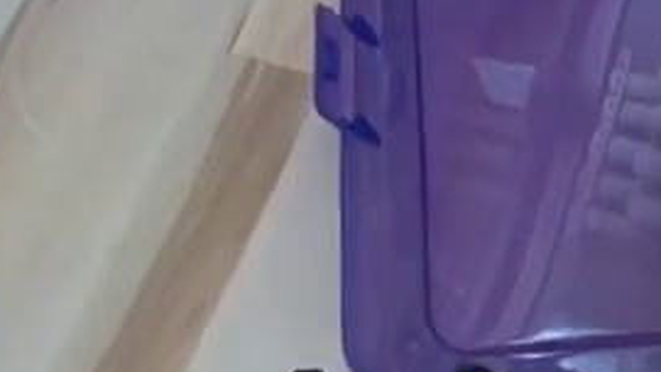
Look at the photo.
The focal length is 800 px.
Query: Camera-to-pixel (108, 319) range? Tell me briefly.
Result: The camera is 9.7 in from pixel (108, 319).
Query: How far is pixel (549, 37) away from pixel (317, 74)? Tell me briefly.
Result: I get 2.9 in.
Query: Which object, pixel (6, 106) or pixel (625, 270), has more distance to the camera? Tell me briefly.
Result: That's pixel (6, 106).
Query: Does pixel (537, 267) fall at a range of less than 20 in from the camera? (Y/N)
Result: Y
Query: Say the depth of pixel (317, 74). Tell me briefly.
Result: Approximately 10.0 in.
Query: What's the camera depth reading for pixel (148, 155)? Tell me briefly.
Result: Somewhere near 10.6 in.
